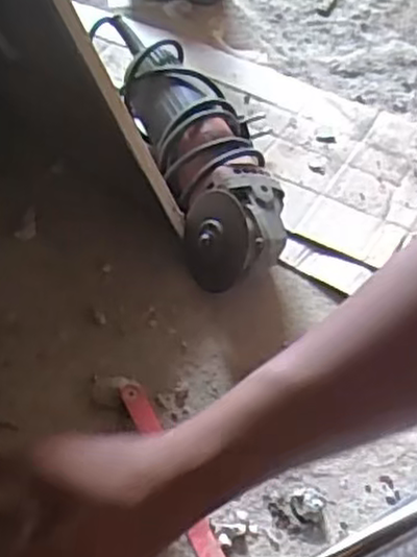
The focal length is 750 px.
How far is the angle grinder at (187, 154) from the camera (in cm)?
65.3
